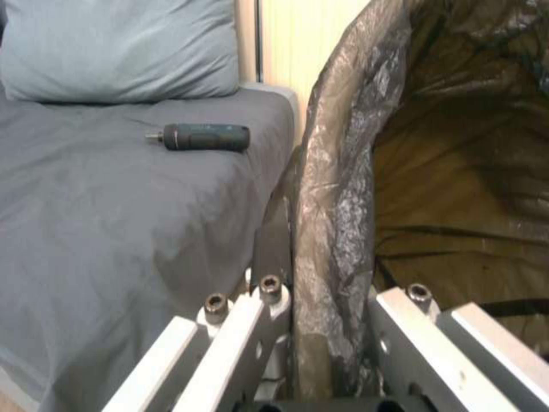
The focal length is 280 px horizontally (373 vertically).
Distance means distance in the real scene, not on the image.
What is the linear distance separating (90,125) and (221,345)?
0.71 metres

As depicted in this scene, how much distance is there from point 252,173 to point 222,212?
4.82 inches

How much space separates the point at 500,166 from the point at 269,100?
639 mm

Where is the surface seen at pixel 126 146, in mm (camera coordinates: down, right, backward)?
(-95, -291, -558)

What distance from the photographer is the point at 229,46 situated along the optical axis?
0.79 meters

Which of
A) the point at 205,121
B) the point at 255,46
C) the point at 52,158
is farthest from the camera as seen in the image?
the point at 255,46

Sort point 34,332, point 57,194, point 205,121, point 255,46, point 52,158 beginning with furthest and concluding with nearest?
1. point 255,46
2. point 205,121
3. point 52,158
4. point 57,194
5. point 34,332

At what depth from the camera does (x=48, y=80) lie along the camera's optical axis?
28.68 inches

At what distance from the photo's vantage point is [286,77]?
903 mm

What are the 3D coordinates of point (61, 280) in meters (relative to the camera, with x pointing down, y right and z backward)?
(0.058, -0.232, -0.307)

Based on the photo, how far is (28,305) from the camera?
286 millimetres

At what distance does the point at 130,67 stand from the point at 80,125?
0.17 metres

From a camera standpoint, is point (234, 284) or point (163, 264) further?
point (234, 284)

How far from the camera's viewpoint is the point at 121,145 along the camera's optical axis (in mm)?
563

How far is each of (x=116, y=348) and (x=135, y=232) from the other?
0.367 ft

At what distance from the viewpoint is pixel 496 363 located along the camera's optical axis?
0.227 ft

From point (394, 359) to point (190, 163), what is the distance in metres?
0.48

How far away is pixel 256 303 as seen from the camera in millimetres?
93

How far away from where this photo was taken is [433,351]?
7.1 cm

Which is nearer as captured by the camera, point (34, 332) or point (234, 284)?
point (34, 332)

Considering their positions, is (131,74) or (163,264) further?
(131,74)

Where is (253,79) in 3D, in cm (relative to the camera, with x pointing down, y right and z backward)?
(-32.7, -6.4, -93.7)

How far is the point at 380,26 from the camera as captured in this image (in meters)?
0.11
